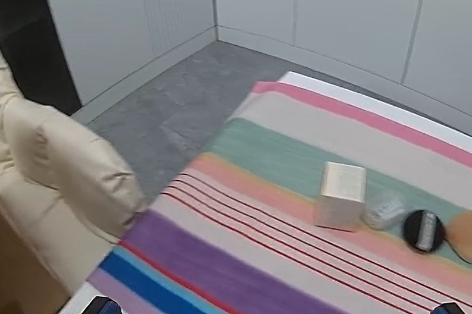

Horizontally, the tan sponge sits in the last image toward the right.
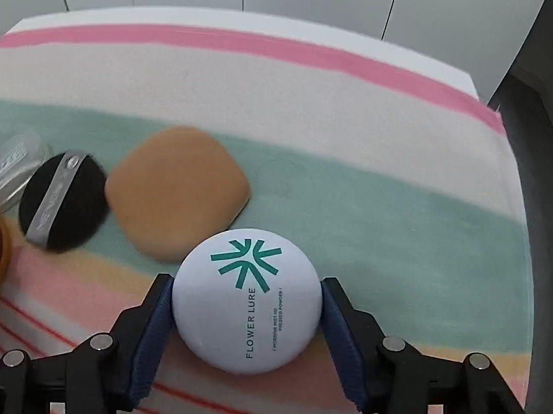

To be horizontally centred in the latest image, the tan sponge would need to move right.
